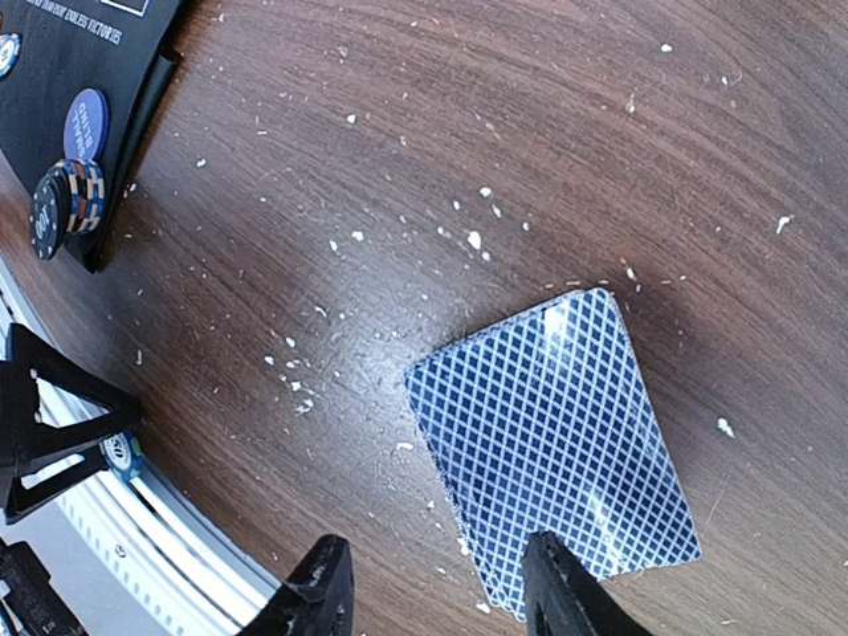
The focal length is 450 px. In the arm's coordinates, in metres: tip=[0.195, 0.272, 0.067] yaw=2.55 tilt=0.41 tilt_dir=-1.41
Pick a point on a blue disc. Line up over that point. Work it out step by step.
Blue disc: pixel (86, 122)
Where the gripper would land: (463, 501)
Offset right in the image ~ -0.206 m
Offset up in the image ~ 0.153 m
Image right, in the arm's axes = (cos(yaw), sin(yaw)) = (cos(2.55), sin(2.55)) = (-0.830, 0.558)
Image up, in the arm's axes = (-sin(yaw), cos(yaw)) = (-0.558, -0.830)
Move = offset right * image right + offset up * image up = -0.206 * (-0.830, 0.558) + 0.153 * (-0.558, -0.830) = (0.086, -0.242) m
Goal = tip + move = (0.195, 0.272) + (0.086, -0.242) = (0.281, 0.030) m
Length of the move = sqrt(0.086**2 + (-0.242)**2) = 0.257 m
Lined up before moving (within 0.02 m)? 0.257 >= 0.02, so no
